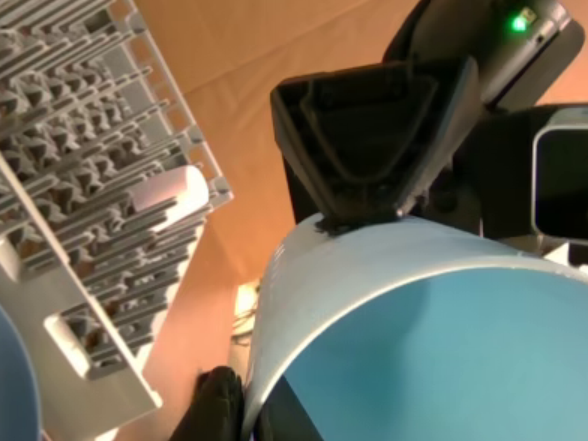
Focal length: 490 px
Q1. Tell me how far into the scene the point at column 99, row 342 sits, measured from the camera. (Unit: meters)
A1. ~0.359 m

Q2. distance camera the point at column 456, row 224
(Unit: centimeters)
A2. ~19.0 cm

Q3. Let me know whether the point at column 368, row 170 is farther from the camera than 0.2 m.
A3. no

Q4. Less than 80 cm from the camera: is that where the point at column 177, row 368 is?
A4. yes

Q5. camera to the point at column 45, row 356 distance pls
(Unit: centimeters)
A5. ~35.4 cm

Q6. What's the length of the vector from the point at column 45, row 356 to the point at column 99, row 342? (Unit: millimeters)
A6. ~43 mm

